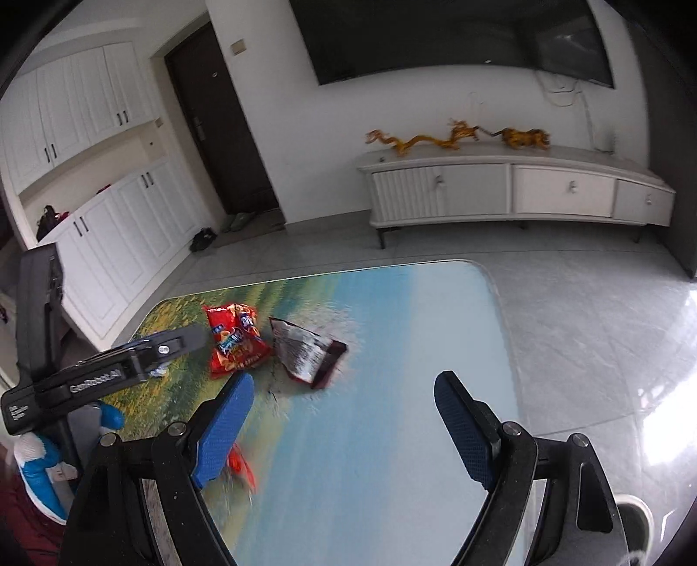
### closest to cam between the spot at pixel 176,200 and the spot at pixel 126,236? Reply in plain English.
That would be the spot at pixel 126,236.

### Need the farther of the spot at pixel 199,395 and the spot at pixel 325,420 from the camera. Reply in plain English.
The spot at pixel 199,395, I'd say.

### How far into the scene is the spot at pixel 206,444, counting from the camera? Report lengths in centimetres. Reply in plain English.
I'd say 6.7 cm.

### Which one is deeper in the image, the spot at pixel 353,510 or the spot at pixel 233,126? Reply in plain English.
It's the spot at pixel 233,126.

